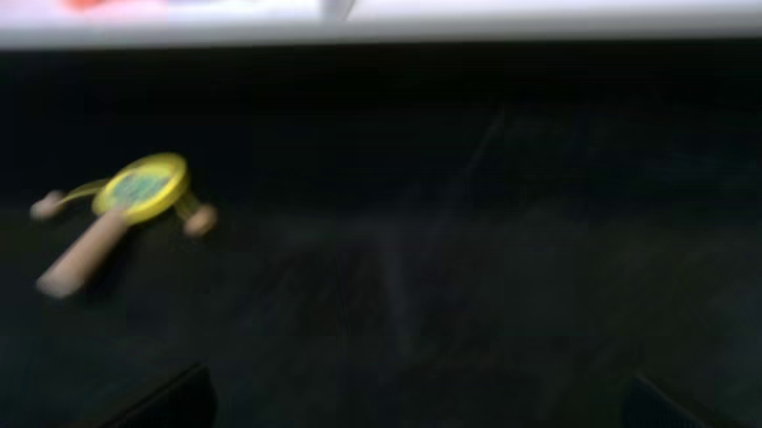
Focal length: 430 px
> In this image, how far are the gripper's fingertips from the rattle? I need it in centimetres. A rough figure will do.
25cm
